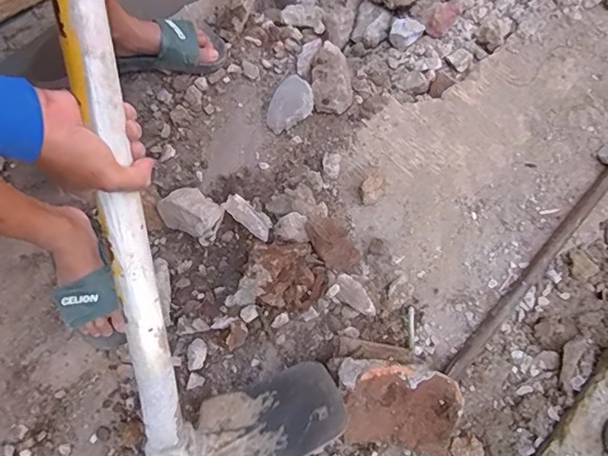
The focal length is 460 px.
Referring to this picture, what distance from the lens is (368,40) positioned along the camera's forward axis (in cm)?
108.9

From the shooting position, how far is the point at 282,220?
79.6 centimetres

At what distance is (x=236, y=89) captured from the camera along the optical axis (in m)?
0.96

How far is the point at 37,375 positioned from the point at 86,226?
0.26 meters

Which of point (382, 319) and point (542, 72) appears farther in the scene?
point (542, 72)

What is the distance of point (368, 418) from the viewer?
0.69 meters

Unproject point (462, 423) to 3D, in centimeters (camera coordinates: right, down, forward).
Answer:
(25.4, 31.2, 73.3)

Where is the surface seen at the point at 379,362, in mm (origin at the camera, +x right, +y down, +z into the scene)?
(113, 200, 689)

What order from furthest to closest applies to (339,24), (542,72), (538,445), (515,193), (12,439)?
(339,24), (542,72), (515,193), (12,439), (538,445)

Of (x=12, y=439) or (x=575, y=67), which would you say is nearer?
(x=12, y=439)

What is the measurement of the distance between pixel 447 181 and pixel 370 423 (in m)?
0.46

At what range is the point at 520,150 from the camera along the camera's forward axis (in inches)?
35.08

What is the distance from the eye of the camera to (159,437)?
0.59 m

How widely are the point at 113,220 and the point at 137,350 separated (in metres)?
0.16

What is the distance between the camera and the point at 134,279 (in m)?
0.49

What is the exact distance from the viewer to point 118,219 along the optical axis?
1.521ft

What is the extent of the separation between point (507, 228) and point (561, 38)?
1.516ft

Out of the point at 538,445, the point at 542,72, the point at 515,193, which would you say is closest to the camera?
the point at 538,445

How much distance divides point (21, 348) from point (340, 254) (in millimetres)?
568

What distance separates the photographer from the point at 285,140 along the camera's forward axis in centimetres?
91.2

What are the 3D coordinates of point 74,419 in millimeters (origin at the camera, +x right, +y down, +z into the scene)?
(-371, 310, 764)

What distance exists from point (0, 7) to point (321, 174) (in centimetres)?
73.1
